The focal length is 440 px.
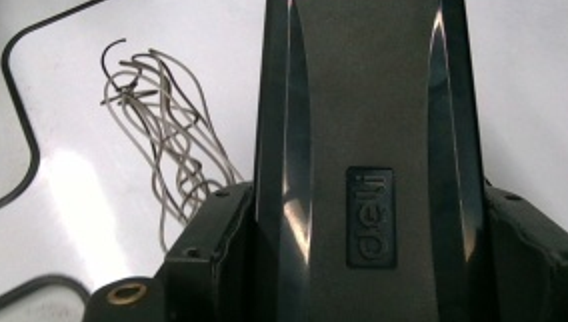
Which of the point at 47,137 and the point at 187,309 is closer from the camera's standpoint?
the point at 187,309

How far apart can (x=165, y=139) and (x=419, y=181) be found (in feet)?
0.463

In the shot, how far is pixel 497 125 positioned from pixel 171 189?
5.70 inches

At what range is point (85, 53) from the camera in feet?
0.717

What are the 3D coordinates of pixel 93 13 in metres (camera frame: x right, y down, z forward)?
(-0.095, -0.074, 0.228)

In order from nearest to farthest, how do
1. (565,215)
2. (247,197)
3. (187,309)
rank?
(187,309) → (247,197) → (565,215)

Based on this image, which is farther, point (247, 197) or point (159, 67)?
point (159, 67)

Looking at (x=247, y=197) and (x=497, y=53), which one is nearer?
(x=247, y=197)

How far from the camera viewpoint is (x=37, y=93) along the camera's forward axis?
0.211 m

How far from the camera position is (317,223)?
0.077m

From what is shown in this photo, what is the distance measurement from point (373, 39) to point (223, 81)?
12.7 cm

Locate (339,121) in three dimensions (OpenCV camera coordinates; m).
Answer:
(0.010, -0.007, 0.082)

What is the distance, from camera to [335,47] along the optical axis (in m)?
0.087

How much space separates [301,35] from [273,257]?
44 mm

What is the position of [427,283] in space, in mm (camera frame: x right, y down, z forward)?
(25, 21, 72)

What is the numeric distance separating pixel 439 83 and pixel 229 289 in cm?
5.4

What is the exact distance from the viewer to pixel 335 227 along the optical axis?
0.250 ft

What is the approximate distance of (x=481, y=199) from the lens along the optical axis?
0.076m

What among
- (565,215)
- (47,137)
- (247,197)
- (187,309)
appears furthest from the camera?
(47,137)

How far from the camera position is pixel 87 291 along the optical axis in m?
0.172

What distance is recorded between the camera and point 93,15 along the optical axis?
0.228 m

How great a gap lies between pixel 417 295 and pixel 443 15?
0.056 metres

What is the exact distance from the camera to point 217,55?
21.1 centimetres
